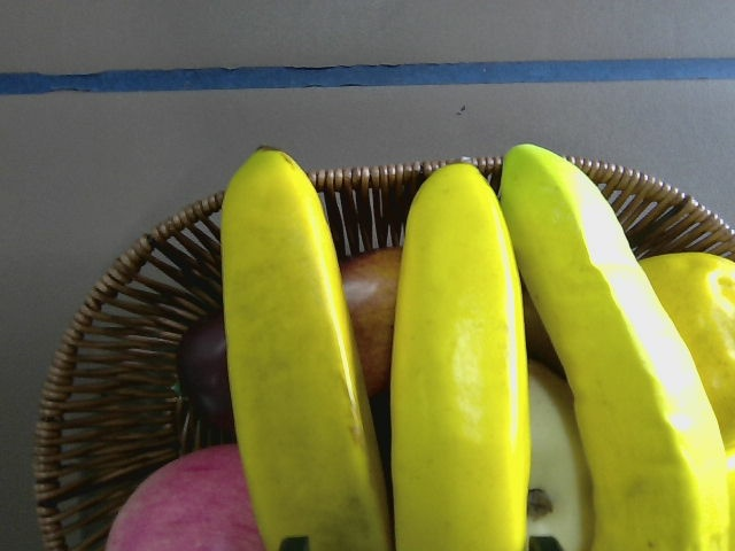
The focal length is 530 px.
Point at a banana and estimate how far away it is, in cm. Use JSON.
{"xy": [307, 442], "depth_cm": 15.2}
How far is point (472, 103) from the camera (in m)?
0.252
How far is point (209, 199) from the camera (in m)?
0.202
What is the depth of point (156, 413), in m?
0.238
